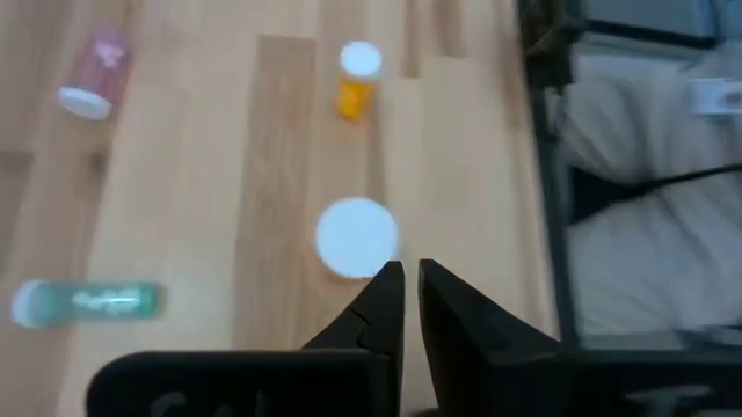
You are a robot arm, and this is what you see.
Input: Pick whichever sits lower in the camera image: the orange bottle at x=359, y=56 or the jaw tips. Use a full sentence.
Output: In the camera image, the jaw tips appear lower than the orange bottle at x=359, y=56.
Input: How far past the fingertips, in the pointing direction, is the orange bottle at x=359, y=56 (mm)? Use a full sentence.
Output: The gripper's remaining advance to be level with the orange bottle at x=359, y=56 is 165 millimeters.
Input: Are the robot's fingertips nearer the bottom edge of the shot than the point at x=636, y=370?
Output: No.
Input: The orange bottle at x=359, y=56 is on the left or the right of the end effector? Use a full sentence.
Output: The orange bottle at x=359, y=56 lies to the gripper's left.
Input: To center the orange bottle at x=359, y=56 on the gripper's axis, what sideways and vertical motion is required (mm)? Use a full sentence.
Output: The sideways and vertical offset from the gripper's axis to the orange bottle at x=359, y=56 is 20 millimeters left and 68 millimeters up.
